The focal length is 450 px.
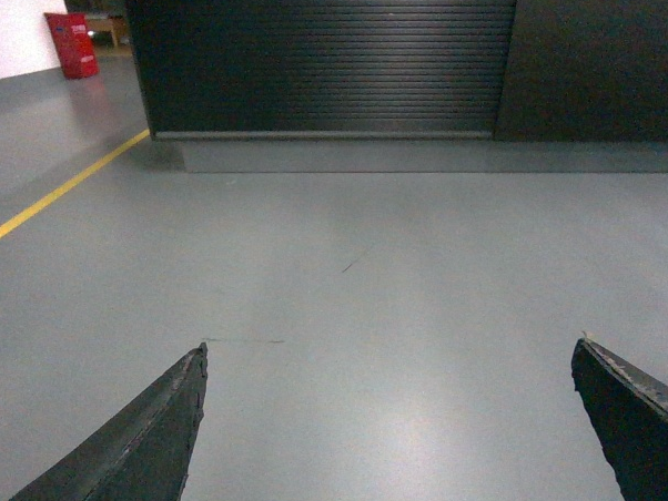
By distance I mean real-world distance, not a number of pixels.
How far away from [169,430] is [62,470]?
17mm

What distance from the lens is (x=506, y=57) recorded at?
1.566 metres

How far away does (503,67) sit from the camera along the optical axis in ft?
5.202

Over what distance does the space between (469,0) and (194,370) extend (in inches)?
67.49

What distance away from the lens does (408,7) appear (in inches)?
60.07

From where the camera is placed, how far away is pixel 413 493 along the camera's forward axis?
67.6 centimetres

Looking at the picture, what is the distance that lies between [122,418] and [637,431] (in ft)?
0.294

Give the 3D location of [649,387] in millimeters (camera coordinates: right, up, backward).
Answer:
(56, -24, -77)

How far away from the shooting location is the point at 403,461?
2.380 ft

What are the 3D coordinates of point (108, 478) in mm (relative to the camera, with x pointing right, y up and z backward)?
(-33, -34, -65)

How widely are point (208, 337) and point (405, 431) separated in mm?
486

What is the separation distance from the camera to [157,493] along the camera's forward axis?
0.078 m

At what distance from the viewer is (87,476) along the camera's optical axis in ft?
0.215

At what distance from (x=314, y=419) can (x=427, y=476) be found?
21.7 centimetres

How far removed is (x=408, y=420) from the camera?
2.595ft

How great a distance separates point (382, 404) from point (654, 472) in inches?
31.24

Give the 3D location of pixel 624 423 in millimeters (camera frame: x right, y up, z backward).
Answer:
(52, -31, -78)

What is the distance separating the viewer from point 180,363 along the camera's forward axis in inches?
3.56
